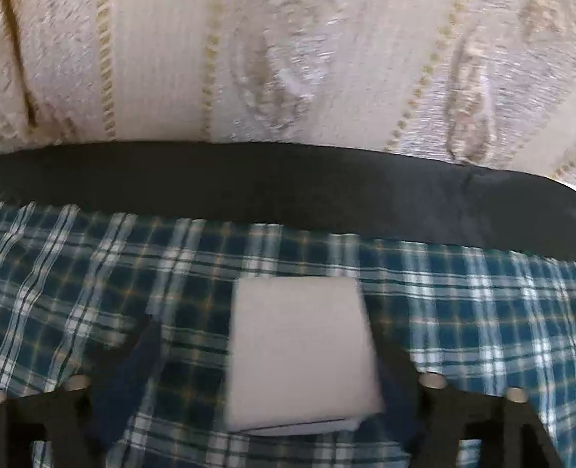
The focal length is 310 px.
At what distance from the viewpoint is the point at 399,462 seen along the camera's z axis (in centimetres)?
8.0

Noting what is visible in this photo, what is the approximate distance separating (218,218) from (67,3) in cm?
13.2

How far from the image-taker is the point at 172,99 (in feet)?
0.468

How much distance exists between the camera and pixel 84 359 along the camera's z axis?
0.092m

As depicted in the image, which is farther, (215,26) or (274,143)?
(274,143)

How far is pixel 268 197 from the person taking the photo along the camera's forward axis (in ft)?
0.481

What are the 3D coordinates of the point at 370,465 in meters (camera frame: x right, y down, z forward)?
(0.029, 0.076, 0.080)

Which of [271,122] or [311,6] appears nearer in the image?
[311,6]

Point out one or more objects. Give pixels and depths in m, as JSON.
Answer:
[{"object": "blue plaid cloth", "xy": [1, 310], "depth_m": 0.095}]

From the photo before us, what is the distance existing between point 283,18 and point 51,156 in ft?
0.546

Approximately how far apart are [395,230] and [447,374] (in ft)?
0.225

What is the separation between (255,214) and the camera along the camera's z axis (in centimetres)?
14.0

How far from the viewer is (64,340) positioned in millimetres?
95

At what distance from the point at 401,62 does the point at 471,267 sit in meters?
0.101

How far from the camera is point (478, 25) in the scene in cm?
10.1

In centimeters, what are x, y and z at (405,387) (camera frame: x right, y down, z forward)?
(3.1, 3.9, 7.1)

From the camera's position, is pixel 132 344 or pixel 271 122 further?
pixel 271 122

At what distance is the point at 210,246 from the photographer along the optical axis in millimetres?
128
